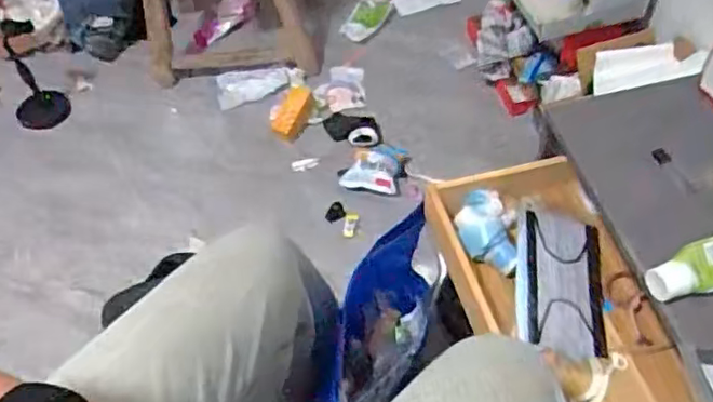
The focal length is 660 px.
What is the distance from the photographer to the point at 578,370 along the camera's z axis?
70.2 centimetres

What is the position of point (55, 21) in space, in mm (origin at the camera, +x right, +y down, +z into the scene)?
(-680, -407, 1501)

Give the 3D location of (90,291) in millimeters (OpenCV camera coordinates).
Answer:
(-470, 159, 1172)

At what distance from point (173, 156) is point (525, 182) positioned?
2.554 ft

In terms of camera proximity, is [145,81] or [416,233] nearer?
[416,233]

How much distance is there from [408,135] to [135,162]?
54.4 cm

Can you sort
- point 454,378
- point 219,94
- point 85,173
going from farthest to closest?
point 219,94, point 85,173, point 454,378

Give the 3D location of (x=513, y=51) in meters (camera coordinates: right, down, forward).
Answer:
(0.326, -0.311, 1.379)

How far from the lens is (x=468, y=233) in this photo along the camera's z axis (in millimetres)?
774

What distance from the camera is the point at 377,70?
143.8 centimetres

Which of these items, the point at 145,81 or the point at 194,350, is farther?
the point at 145,81

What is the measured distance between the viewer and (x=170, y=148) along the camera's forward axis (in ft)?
4.431

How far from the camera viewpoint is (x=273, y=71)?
1454mm

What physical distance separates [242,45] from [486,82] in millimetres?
569

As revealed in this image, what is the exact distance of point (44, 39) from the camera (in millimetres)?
1540

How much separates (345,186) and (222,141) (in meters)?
0.285

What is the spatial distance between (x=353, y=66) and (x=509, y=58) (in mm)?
344

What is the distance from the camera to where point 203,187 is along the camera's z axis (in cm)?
127.8

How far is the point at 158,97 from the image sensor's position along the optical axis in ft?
4.740

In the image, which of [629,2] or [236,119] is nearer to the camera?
[629,2]

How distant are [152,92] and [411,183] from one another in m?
0.626

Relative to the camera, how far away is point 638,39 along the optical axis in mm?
1177

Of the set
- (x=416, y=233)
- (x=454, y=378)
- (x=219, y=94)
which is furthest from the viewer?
(x=219, y=94)
